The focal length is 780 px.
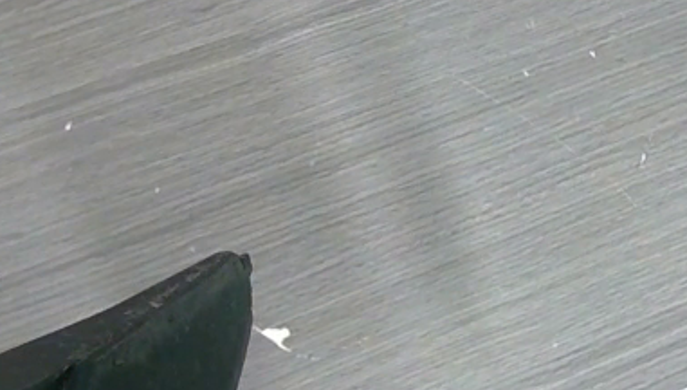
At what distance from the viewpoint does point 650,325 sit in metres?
0.364

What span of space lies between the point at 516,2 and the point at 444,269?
0.131 metres

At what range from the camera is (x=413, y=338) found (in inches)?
14.38

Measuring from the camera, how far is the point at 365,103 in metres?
0.363

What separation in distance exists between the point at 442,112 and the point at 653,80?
0.348ft

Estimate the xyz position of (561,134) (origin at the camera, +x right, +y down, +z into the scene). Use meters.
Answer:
(0.105, -0.029, 0.363)

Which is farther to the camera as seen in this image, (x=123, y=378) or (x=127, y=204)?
(x=127, y=204)

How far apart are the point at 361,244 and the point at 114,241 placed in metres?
0.107

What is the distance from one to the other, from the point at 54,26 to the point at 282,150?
11.0cm

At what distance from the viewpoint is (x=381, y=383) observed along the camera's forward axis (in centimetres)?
36.6

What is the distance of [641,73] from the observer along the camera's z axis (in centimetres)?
36.2

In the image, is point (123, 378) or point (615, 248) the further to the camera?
point (615, 248)

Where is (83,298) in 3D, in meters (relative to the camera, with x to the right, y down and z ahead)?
(-0.110, 0.045, 0.366)

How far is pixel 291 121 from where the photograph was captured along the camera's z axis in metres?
0.364

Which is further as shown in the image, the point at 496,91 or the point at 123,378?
the point at 496,91

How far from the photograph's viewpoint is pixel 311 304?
0.365 metres

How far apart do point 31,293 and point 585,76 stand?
0.267 metres

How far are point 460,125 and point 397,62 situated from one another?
4.1 cm

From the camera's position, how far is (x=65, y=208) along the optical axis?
1.198 feet

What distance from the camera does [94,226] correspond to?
0.365 meters

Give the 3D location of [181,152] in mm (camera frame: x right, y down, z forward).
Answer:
(-69, -19, 364)
